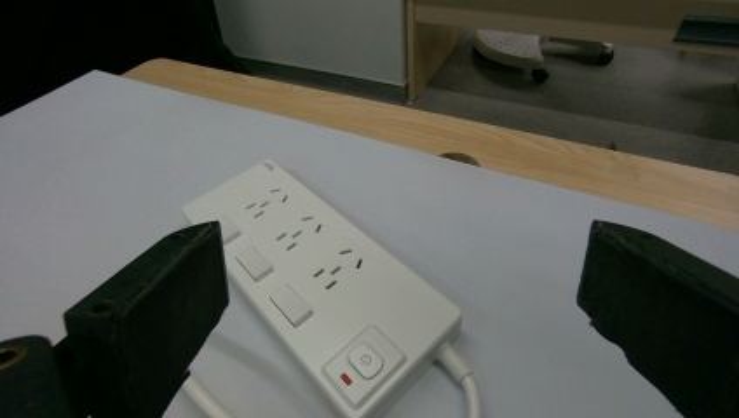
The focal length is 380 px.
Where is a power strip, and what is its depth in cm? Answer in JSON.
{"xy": [363, 321], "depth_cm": 21.9}
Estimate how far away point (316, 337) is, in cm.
21.4
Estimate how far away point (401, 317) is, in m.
0.22
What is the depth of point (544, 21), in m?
1.18
